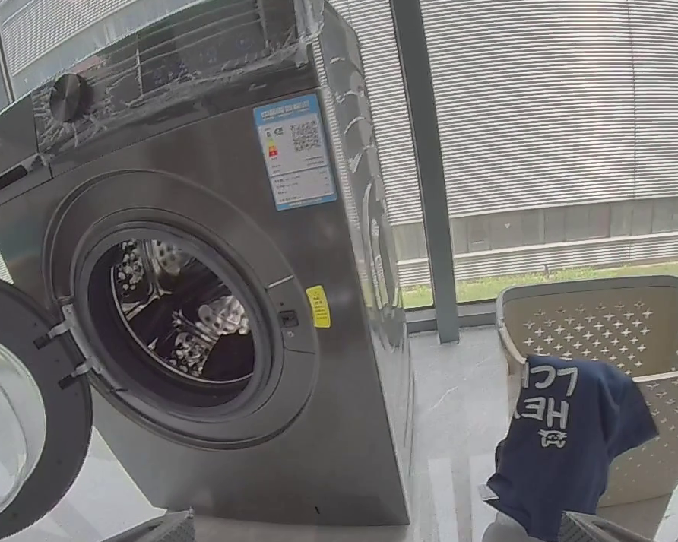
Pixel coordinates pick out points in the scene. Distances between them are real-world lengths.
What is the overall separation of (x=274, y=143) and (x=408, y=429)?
576 mm

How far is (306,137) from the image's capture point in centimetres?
38.9

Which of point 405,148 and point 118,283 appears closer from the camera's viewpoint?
point 118,283

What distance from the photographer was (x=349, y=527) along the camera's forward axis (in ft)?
2.131

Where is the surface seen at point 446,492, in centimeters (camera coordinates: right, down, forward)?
(20.7, 42.9, 67.7)

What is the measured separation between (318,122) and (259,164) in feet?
0.246

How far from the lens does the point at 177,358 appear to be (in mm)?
698

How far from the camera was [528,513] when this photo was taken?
0.486 m

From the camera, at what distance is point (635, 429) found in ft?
1.496

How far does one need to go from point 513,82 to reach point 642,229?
0.635 metres

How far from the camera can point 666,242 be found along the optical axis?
1.075 meters

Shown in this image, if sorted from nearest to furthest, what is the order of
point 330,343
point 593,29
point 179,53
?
point 179,53 → point 330,343 → point 593,29

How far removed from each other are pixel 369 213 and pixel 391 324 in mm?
197

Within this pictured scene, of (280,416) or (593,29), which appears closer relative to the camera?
(280,416)

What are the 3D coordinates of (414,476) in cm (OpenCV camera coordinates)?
(15.2, 41.9, 73.1)

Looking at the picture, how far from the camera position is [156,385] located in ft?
2.040

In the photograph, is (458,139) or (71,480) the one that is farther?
(458,139)

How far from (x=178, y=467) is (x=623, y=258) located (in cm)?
139.9

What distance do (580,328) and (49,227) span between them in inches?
35.55

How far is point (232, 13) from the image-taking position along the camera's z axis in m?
0.352

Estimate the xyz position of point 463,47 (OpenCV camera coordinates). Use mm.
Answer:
(329, -622, 989)

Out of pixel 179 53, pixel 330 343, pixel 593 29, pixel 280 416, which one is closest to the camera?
pixel 179 53

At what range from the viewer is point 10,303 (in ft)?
1.596
